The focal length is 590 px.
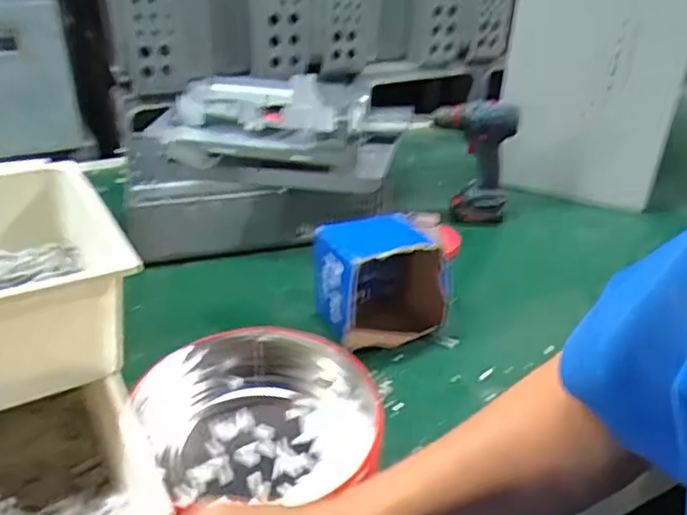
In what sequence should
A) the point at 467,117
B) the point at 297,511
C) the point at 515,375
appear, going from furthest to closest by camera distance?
the point at 467,117, the point at 515,375, the point at 297,511

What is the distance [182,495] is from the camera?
54.6 cm

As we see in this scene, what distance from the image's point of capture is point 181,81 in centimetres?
117.8

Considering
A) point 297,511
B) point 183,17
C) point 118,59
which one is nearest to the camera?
point 297,511

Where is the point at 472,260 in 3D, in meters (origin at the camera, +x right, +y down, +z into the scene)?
(0.219, 0.004, 1.006)

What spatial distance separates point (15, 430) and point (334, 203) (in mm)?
505

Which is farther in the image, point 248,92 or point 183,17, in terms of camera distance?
point 183,17

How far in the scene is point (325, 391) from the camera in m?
0.661

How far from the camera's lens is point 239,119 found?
3.010ft

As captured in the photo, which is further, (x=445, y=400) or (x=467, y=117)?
(x=467, y=117)

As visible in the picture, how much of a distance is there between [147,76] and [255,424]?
778mm

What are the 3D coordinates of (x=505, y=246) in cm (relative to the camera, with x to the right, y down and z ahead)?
(29.1, -1.9, 106.6)

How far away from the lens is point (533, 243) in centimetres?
108.3

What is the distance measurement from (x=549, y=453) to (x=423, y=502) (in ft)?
0.234

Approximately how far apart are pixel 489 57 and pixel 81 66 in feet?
3.435

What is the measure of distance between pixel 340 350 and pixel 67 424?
11.36 inches

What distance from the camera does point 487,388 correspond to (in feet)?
2.280

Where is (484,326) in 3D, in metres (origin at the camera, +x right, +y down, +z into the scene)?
(0.186, 0.092, 0.788)

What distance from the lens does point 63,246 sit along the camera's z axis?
0.640m

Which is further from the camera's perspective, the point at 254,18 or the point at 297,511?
the point at 254,18

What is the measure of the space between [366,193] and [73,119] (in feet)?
2.155

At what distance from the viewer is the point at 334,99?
3.382 ft

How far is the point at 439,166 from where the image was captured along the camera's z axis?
129.0 cm
